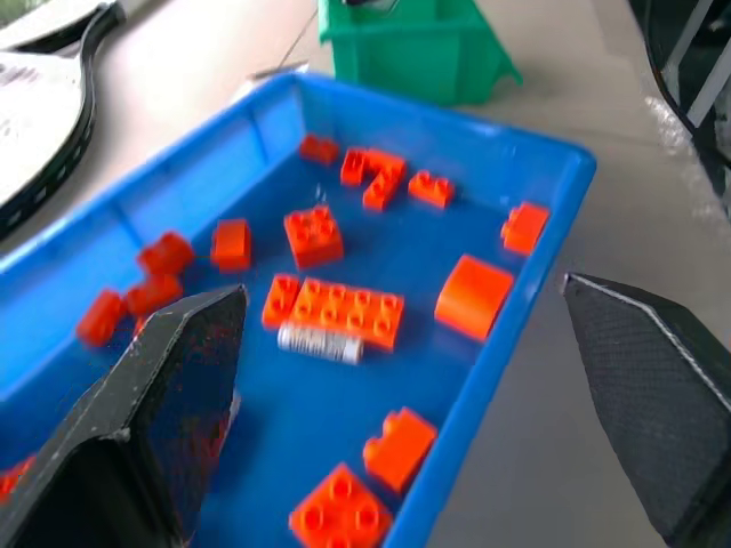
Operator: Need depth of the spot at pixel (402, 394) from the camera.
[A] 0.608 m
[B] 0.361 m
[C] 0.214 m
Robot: C
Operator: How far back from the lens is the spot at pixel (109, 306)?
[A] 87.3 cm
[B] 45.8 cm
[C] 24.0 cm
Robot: C
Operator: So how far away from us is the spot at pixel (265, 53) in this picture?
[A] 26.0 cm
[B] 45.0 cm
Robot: B
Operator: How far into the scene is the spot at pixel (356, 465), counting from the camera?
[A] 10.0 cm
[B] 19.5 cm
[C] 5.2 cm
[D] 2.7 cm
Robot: B
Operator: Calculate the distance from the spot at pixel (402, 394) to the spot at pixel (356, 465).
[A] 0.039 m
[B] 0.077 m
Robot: A
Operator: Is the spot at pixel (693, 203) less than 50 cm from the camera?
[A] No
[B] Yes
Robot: B
